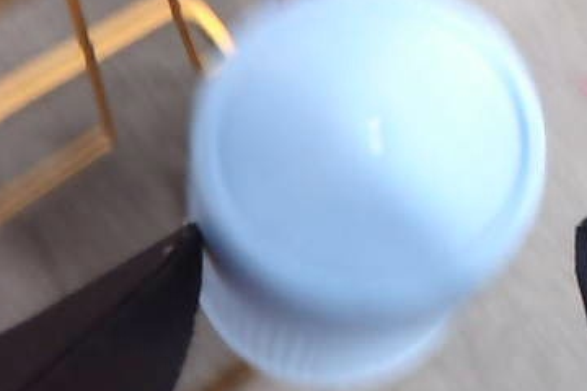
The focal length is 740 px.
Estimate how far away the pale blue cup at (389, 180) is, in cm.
11.7
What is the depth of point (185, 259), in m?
0.119
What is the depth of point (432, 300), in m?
0.111
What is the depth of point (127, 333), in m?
0.101
